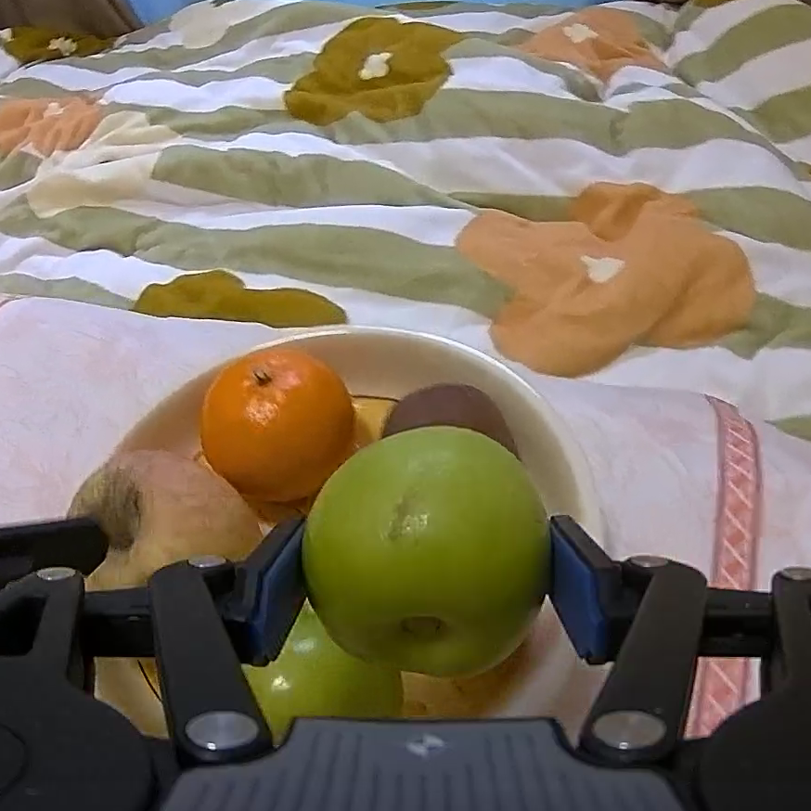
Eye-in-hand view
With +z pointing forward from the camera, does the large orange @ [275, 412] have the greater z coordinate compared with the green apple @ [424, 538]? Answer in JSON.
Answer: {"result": "yes"}
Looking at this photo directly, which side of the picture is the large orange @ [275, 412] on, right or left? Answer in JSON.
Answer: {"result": "left"}
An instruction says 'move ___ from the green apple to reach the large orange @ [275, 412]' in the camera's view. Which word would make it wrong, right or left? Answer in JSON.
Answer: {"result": "right"}
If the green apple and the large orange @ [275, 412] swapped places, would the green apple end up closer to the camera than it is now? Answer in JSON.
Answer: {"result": "no"}
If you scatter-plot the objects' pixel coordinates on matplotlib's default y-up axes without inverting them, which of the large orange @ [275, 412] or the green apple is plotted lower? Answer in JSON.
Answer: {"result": "the large orange"}
